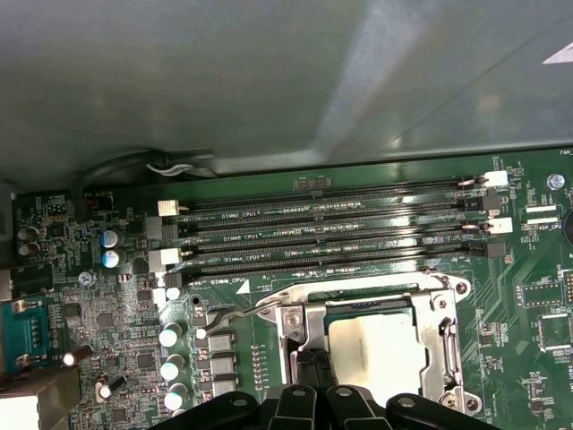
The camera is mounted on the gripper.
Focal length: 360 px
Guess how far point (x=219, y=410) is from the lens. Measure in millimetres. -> Point (x=219, y=410) has a depth from the camera of 96 mm.
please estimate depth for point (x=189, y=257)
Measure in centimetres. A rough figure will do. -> The distance from the camera to point (x=189, y=257) is 16 cm.
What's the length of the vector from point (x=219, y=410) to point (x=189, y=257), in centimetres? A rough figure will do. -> The direct distance between point (x=219, y=410) and point (x=189, y=257) works out to 8 cm.
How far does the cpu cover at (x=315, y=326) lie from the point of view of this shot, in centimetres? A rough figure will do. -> The estimated depth of the cpu cover at (x=315, y=326) from the camera is 16 cm.
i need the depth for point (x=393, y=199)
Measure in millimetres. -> Looking through the camera, point (x=393, y=199) is about 167 mm away.
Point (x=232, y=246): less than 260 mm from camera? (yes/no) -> Yes
